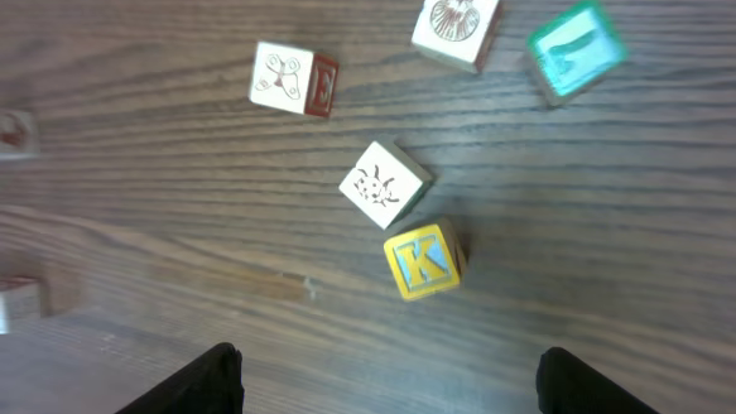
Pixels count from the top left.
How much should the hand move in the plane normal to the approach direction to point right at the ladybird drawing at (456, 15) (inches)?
The alignment correction needed for the ladybird drawing at (456, 15) in the gripper's own frame is 0.9 inches right and 3.0 inches up.

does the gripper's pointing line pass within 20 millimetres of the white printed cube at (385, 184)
yes

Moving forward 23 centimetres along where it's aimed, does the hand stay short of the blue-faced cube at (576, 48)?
no

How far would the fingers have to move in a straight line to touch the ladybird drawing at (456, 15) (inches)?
Right now, the ladybird drawing at (456, 15) is 5.7 inches from the gripper tips.

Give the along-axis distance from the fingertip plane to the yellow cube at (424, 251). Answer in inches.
The gripper's remaining advance to be level with the yellow cube at (424, 251) is 3.7 inches.

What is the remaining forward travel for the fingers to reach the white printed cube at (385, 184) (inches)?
The gripper's remaining advance to be level with the white printed cube at (385, 184) is 4.2 inches.

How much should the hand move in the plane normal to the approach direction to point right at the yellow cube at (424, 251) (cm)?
The in-plane displacement from the gripper axis to the yellow cube at (424, 251) amounts to 1.1 centimetres right and 2.2 centimetres down.

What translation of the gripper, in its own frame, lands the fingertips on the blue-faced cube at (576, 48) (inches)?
In the end effector's own frame, reaching the blue-faced cube at (576, 48) takes a move of 2.7 inches right, 2.5 inches up and 4.0 inches forward.

